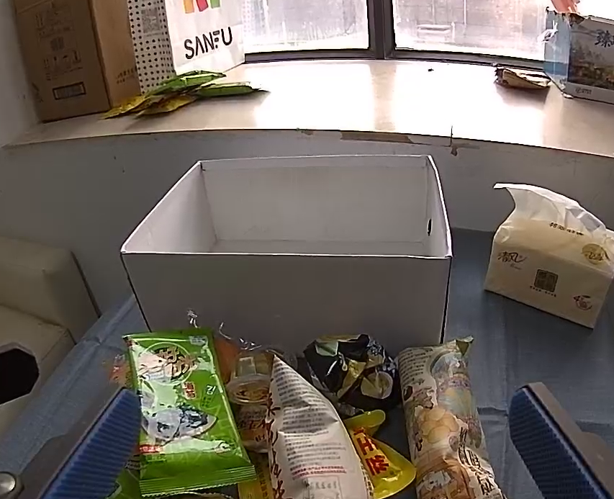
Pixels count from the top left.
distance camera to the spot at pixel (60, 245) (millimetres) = 895
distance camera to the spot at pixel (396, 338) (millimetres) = 380
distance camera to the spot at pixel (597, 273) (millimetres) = 362
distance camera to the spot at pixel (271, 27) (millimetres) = 1074
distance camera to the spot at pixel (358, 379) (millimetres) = 328
